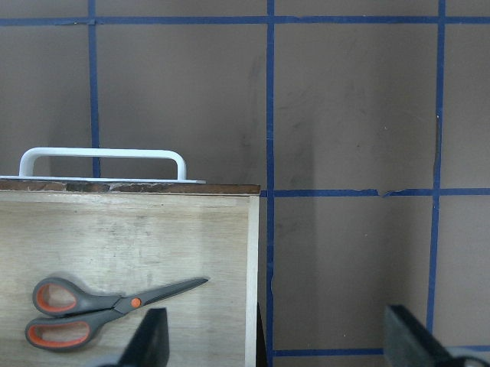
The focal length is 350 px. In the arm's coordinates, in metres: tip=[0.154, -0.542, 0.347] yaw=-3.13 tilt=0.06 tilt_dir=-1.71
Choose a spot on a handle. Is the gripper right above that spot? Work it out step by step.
Handle: pixel (26, 168)
Spot straight below the gripper: (257, 234)
Error right in the picture ≈ -0.234 m
Error up in the picture ≈ 0.071 m
Picture right, in the arm's axes = (cos(yaw), sin(yaw)) = (cos(-3.13), sin(-3.13)) = (-1.000, -0.012)
Picture up, in the arm's axes = (-sin(yaw), cos(yaw)) = (0.012, -1.000)
Move = error right × picture right + error up × picture up = -0.234 × (-1.000, -0.012) + 0.071 × (0.012, -1.000) = (0.235, -0.068) m
Target = tip + move = (0.154, -0.542) + (0.235, -0.068) = (0.389, -0.610) m
Distance to move = √(0.235² + (-0.068)²) = 0.245 m
Lined up (within 0.02 m)? 0.245 ≥ 0.02, so no
